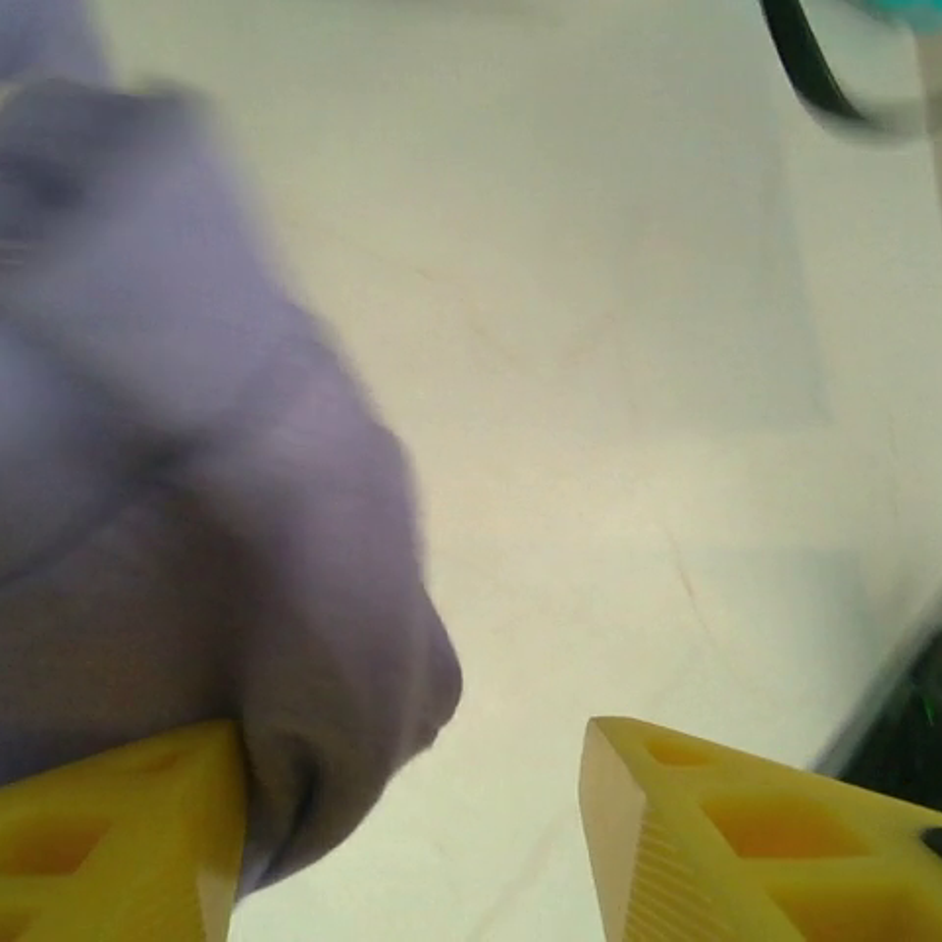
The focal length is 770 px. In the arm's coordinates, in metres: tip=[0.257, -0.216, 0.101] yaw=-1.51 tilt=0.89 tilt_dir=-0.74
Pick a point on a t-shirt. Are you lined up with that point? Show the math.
T-shirt: at (67, 491)
Where the gripper would land if it went straight down: (139, 681)
Error right in the picture ≈ -0.034 m
Error up in the picture ≈ 0.032 m
Picture right, in the arm's axes = (cos(yaw), sin(yaw)) = (cos(-1.51), sin(-1.51)) = (0.061, -0.998)
Picture up, in the arm's axes = (-sin(yaw), cos(yaw)) = (0.998, 0.061)
Move = error right × picture right + error up × picture up = -0.034 × (0.061, -0.998) + 0.032 × (0.998, 0.061) = (0.030, 0.036) m
Goal = tip + move = (0.257, -0.216) + (0.030, 0.036) = (0.287, -0.180) m
Length of the move = √(0.030² + 0.036²) = 0.047 m
Lined up (within 0.02 m)? 0.047 ≥ 0.02, so no
